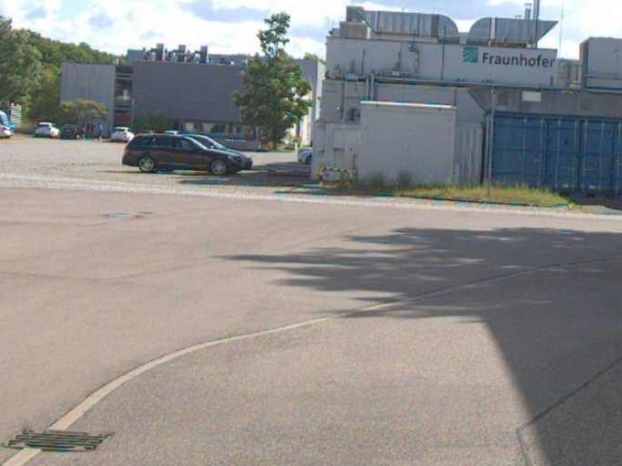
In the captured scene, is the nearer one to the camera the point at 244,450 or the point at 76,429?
the point at 244,450

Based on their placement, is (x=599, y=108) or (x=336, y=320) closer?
(x=336, y=320)

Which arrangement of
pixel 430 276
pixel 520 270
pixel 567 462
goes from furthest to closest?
pixel 520 270
pixel 430 276
pixel 567 462

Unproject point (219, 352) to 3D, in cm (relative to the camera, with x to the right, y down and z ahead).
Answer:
(-68, 85, 1116)

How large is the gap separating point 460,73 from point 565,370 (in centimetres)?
4474

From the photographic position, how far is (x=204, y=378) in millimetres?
10027

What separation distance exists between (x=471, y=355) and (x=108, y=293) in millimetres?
4658

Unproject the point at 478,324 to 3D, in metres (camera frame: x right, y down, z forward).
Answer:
(1.47, 0.77, 12.94)

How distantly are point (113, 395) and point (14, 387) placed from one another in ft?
2.01

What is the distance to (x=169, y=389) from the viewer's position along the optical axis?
31.7ft

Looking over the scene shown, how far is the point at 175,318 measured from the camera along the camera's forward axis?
12997 mm

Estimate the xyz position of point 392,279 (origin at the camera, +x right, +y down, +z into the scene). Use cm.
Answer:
(96, 51, 1724)

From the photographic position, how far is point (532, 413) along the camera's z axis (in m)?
8.59

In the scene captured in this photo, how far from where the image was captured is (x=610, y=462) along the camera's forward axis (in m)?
7.23

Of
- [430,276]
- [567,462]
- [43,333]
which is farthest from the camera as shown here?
[430,276]

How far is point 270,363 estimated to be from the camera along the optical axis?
1059cm

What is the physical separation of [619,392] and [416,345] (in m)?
2.54

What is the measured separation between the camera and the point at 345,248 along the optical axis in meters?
20.7

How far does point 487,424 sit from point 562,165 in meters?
40.5

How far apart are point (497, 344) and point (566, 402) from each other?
2720 mm

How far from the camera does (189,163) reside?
57.1 m

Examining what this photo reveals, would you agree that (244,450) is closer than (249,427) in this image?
Yes

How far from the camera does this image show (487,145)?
158 ft
